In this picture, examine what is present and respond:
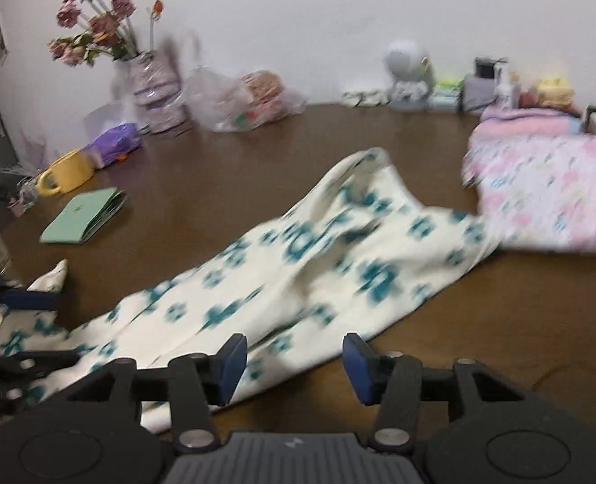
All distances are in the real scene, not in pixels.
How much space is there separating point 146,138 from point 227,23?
0.387 m

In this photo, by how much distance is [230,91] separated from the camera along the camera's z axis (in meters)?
0.606

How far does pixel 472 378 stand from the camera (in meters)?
0.075

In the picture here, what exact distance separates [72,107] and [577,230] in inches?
66.95

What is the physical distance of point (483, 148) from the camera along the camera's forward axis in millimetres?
303

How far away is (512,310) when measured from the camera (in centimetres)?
18.5

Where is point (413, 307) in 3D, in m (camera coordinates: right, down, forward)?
(0.074, 0.042, 0.205)

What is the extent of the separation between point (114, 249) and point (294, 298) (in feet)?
0.874

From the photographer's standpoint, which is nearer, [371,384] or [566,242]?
[371,384]

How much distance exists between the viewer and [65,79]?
1096mm

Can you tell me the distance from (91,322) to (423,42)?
0.673 m

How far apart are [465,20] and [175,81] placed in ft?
2.453

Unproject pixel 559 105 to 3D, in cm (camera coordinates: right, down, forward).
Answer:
(42.3, -22.7, 38.9)

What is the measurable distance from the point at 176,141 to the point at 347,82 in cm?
40.1

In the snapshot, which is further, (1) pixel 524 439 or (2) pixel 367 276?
(2) pixel 367 276

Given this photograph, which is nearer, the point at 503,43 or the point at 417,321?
the point at 417,321

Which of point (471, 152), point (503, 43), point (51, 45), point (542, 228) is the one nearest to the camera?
point (542, 228)

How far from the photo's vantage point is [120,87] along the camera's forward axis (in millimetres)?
981

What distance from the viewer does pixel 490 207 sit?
230 mm

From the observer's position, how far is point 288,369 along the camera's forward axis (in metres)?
0.182

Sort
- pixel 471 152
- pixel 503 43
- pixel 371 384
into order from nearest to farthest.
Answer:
pixel 371 384 < pixel 471 152 < pixel 503 43

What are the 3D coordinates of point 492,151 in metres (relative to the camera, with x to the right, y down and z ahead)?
(0.190, -0.091, 0.281)

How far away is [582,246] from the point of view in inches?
7.08
